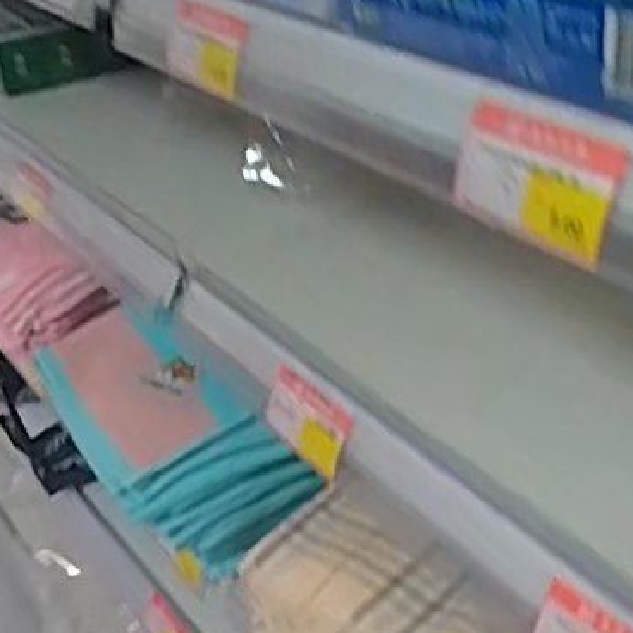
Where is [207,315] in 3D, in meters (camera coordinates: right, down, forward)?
(-0.073, -0.001, 0.727)

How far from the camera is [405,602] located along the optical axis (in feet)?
1.845

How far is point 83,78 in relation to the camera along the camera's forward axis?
110.5cm

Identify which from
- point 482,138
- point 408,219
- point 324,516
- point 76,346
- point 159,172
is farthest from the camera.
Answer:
point 159,172

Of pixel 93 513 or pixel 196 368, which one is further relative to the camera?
pixel 93 513

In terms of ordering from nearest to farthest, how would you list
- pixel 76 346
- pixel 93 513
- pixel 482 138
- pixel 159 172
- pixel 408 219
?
pixel 482 138 < pixel 408 219 < pixel 76 346 < pixel 159 172 < pixel 93 513

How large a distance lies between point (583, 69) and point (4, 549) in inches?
55.18

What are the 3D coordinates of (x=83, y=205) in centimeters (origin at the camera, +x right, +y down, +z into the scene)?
(-19.2, -9.2, 89.5)

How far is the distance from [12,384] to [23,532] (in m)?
0.235

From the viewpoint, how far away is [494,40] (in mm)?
362

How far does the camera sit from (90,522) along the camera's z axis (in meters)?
1.266

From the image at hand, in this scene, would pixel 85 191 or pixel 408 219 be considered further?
pixel 85 191

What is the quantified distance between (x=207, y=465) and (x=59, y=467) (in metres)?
0.530

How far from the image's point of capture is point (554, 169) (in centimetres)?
34.7

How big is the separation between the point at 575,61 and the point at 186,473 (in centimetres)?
47.5

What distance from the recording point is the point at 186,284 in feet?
2.304

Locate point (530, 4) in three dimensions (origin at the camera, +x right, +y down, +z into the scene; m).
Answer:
(0.069, -0.100, 0.344)

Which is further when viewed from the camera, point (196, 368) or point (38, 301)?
point (38, 301)

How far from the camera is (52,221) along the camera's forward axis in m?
0.897

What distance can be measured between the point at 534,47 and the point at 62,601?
113.1 cm

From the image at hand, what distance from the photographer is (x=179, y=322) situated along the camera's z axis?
72.5 cm

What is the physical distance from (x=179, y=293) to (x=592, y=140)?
41.3 cm

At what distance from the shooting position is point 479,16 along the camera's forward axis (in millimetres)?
368
